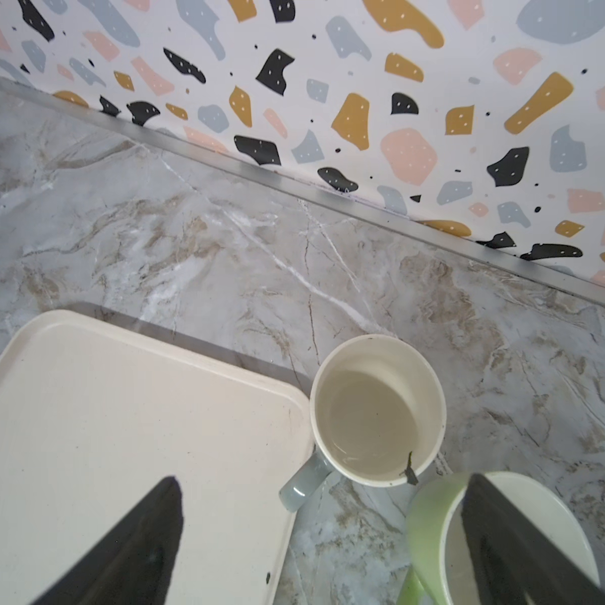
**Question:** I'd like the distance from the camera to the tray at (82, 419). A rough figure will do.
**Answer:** 28 cm

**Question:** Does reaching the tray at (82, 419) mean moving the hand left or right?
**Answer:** Left

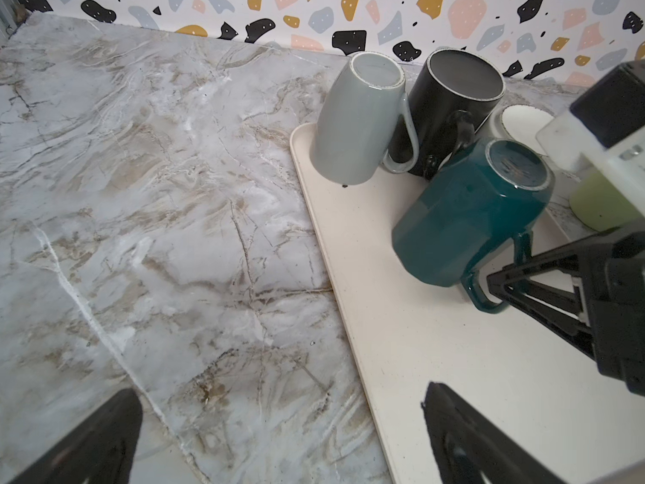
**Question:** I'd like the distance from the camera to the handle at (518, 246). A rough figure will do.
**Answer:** 20 cm

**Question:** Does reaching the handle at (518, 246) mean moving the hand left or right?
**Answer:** Right

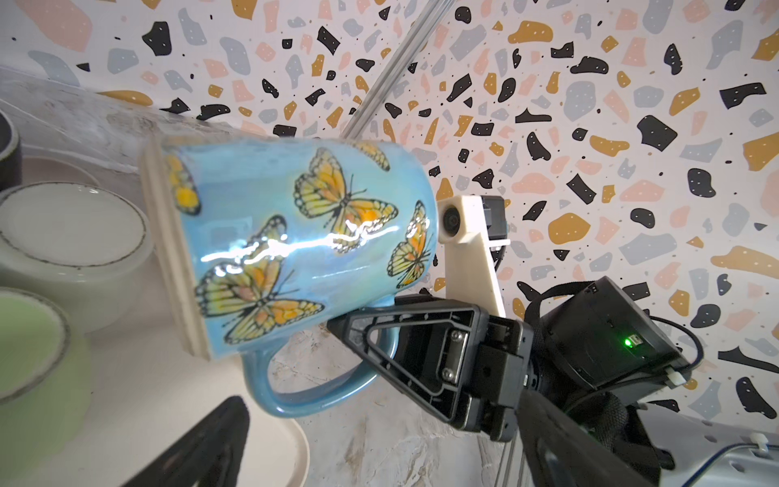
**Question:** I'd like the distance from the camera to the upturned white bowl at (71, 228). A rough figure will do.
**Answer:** 18 cm

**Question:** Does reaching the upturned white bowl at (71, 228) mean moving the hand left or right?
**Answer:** Left

